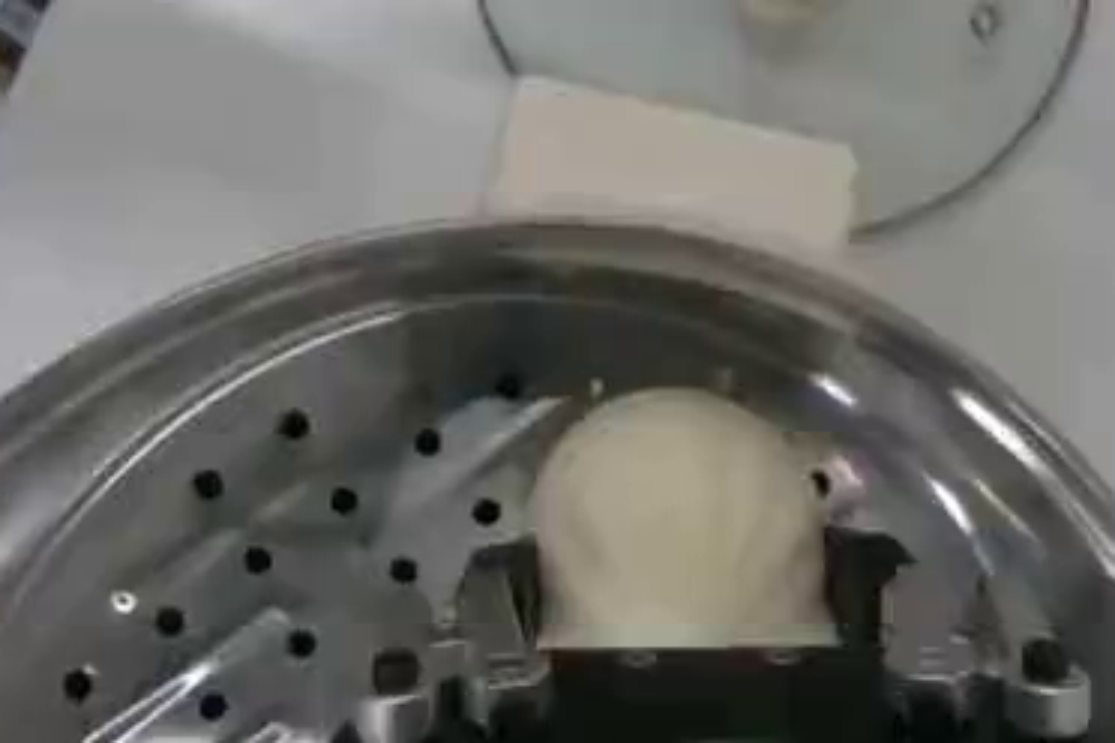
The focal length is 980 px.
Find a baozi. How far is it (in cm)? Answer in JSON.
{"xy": [672, 519], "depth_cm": 18.7}
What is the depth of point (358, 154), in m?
0.402
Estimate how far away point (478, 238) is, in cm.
20.4
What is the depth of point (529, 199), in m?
0.200
